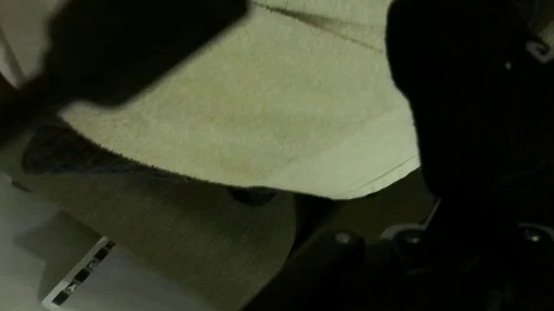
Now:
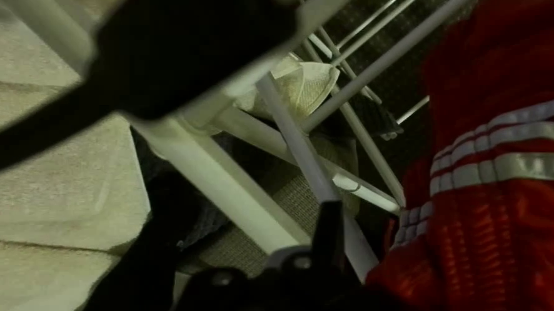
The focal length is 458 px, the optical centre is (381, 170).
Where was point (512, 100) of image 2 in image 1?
out of view
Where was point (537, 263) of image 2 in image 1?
out of view
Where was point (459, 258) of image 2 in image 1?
out of view
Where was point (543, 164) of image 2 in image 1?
out of view
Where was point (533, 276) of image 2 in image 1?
out of view
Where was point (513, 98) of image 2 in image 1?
out of view
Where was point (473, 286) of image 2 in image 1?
out of view
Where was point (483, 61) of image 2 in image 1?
out of view
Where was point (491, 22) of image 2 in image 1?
out of view
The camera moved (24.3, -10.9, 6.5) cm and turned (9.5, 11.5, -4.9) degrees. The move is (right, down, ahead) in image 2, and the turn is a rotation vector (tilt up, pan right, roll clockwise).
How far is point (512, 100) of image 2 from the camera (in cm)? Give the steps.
Same point in image 1: out of view, so can't triangulate
Depth by eye ≈ 20.7 cm
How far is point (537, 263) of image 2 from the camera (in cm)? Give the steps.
Same point in image 1: out of view, so can't triangulate
Depth by eye ≈ 17.9 cm
